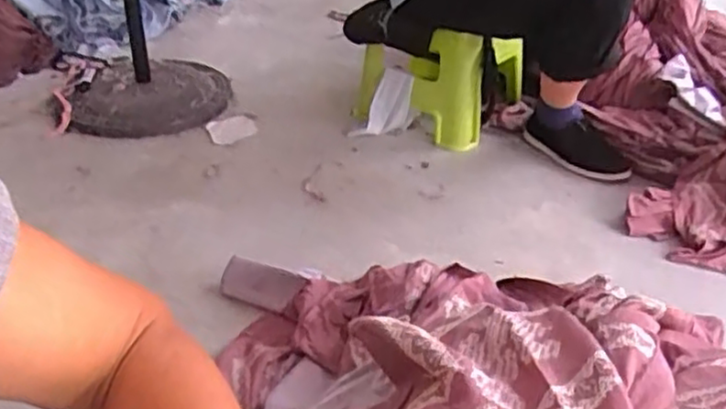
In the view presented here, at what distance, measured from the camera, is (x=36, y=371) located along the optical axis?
0.991ft

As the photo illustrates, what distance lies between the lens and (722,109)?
4.483ft

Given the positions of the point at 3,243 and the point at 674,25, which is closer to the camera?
the point at 3,243

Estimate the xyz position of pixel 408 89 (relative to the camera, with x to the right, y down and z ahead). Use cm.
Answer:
(10.0, -25.3, 155.2)

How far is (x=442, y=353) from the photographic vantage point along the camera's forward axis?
1.432 ft

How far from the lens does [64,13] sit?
1.857 meters

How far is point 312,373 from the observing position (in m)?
0.947

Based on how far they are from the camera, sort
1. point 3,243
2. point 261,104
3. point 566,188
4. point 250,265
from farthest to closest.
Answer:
point 261,104, point 566,188, point 250,265, point 3,243

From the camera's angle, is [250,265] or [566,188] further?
[566,188]

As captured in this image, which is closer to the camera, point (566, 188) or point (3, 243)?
point (3, 243)

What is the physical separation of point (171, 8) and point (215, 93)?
549 millimetres

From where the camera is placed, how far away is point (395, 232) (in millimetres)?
1249

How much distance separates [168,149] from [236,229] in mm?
322

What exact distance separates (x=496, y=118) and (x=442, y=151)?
0.534ft

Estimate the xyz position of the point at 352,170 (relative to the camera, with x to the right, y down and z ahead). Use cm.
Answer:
(-2.1, -6.7, 138.7)

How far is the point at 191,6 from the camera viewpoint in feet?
6.851

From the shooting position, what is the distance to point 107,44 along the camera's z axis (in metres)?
1.881

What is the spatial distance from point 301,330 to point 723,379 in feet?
2.035

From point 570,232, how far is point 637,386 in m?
0.888

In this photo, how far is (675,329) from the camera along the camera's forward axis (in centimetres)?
53.8

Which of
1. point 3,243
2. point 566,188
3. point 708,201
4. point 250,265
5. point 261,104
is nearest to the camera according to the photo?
point 3,243

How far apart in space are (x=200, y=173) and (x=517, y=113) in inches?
27.32

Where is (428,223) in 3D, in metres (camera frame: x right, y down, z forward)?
(0.117, 0.034, 1.262)
